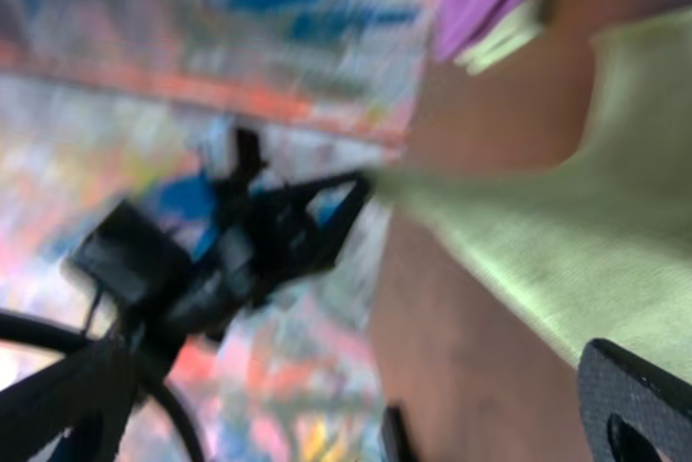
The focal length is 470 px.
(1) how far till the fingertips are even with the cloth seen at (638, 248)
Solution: Approx. 0.121 m
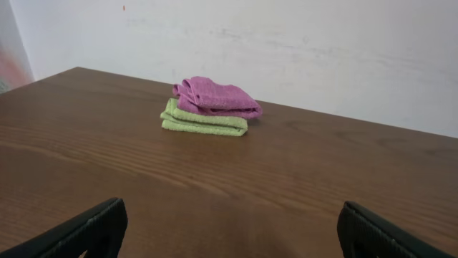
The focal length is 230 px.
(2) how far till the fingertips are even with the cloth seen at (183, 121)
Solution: Approx. 0.328 m
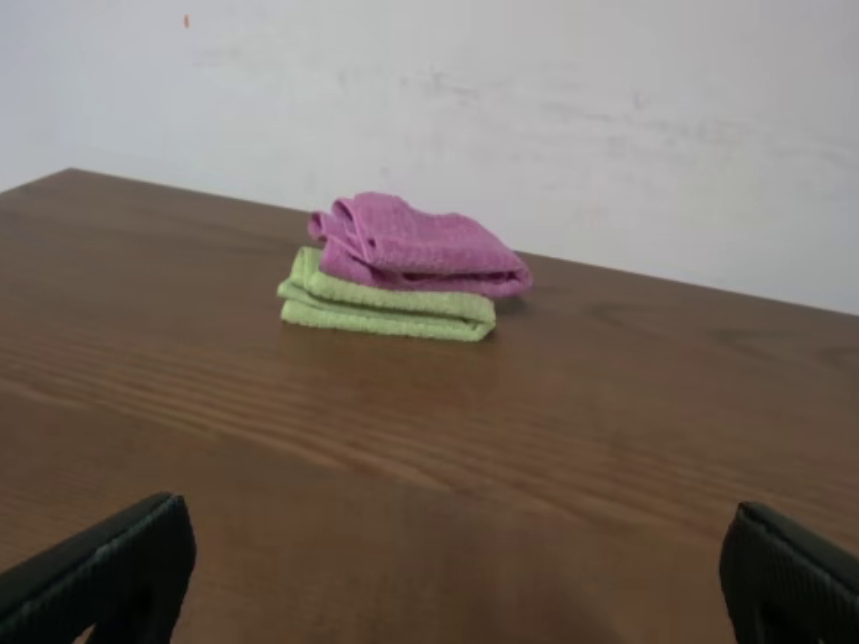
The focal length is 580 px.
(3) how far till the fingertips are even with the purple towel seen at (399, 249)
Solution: Approx. 0.330 m
